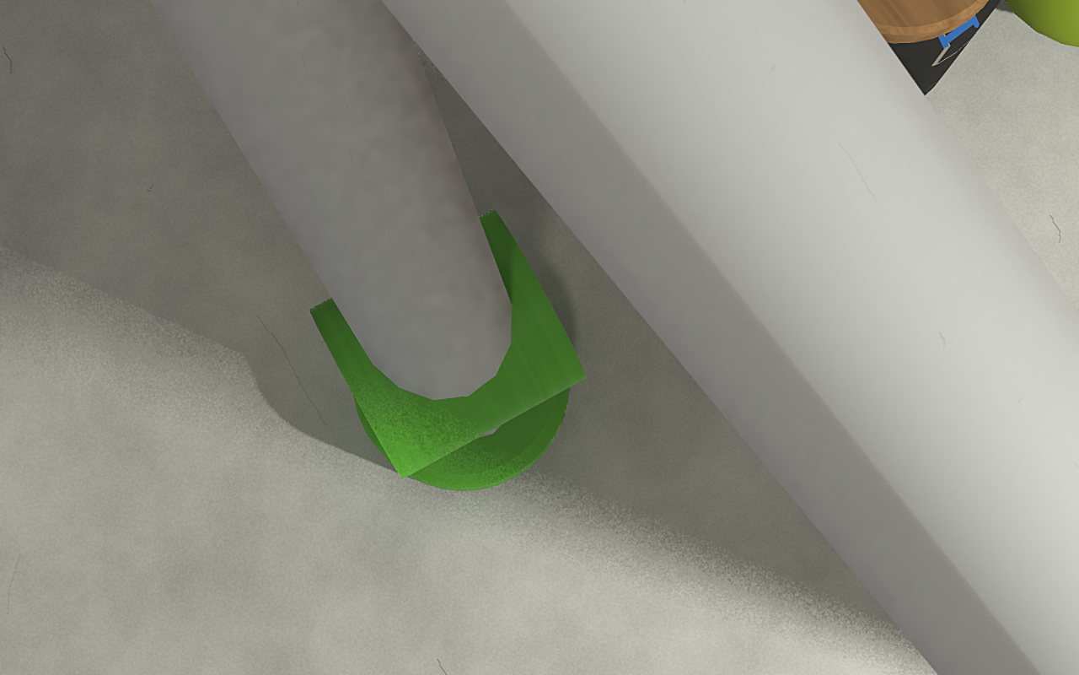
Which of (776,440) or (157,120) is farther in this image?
(157,120)

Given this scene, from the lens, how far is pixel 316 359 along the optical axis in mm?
884

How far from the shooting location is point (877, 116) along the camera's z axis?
286mm

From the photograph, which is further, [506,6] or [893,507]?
[893,507]

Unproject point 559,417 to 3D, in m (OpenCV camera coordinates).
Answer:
(0.006, 0.026, 0.850)

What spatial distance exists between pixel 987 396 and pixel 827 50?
0.150 feet

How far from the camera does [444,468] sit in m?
0.85

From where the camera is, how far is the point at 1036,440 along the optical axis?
0.30 metres

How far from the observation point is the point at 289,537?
87.9cm

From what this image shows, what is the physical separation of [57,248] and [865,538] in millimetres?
613

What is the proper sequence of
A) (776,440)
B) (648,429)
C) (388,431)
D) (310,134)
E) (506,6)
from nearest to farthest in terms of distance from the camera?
(506,6)
(776,440)
(310,134)
(388,431)
(648,429)

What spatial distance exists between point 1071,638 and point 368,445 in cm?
57.8

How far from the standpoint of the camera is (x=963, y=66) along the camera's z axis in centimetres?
89.4

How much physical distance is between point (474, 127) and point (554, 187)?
60.7cm

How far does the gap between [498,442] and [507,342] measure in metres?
0.15

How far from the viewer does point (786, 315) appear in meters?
0.29

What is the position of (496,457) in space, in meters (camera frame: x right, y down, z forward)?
(-0.014, 0.038, 0.846)

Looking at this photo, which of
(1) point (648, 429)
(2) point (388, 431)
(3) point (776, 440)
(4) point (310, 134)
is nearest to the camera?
(3) point (776, 440)

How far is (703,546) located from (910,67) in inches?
7.09

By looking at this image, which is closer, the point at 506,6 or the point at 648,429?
the point at 506,6

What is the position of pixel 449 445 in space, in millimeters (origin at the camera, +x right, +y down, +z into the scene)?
(-24, 30, 724)

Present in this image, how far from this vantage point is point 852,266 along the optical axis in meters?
0.29

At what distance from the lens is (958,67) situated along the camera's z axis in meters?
0.89
